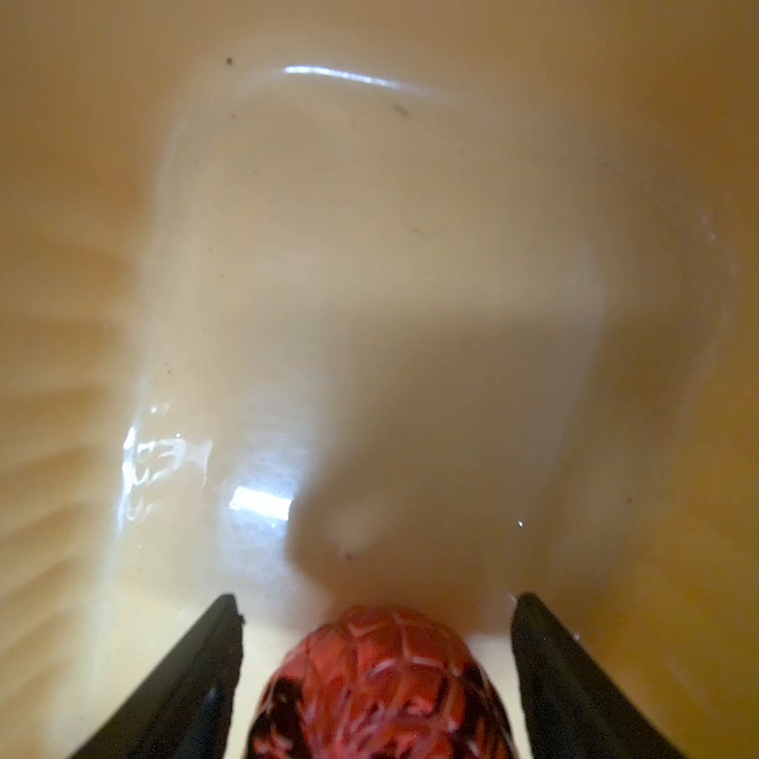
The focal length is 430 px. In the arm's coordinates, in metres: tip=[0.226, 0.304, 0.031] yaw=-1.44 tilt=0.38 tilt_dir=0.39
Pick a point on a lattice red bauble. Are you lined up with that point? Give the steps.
Lattice red bauble: at (376, 684)
Going straight down, the gripper lands at: (378, 621)
Error right in the image ≈ 0.001 m
Error up in the image ≈ -0.006 m
Image right, in the arm's axes = (cos(yaw), sin(yaw)) = (cos(-1.44), sin(-1.44)) = (0.130, -0.991)
Image up, in the arm's axes = (-sin(yaw), cos(yaw)) = (0.991, 0.130)
Move = error right · image right + error up · image up = 0.001 · (0.130, -0.991) + (-0.006) · (0.991, 0.130) = (-0.006, -0.002) m
Goal = tip + move = (0.226, 0.304) + (-0.006, -0.002) = (0.220, 0.302) m
Length of the move = √((-0.006)² + (-0.002)²) = 0.006 m
Lined up (within 0.02 m)? 0.006 < 0.02, so yes
